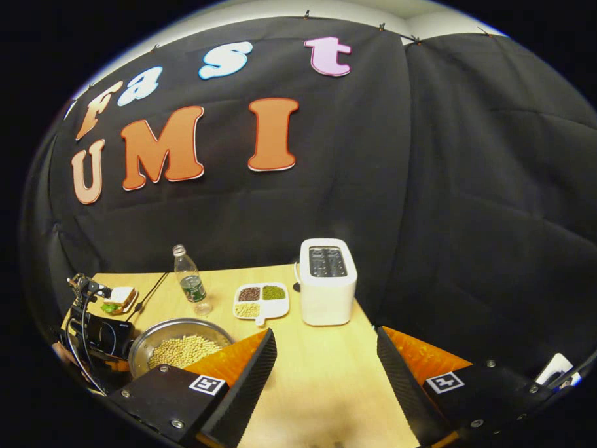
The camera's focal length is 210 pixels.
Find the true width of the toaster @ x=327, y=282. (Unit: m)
A grasp on the toaster @ x=327, y=282 requires a jaw opening of about 0.117 m.
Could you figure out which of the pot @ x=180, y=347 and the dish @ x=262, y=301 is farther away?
Between the pot @ x=180, y=347 and the dish @ x=262, y=301, the object deeper in the scene is the dish.
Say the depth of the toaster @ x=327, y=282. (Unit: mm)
The toaster @ x=327, y=282 is at a depth of 408 mm.
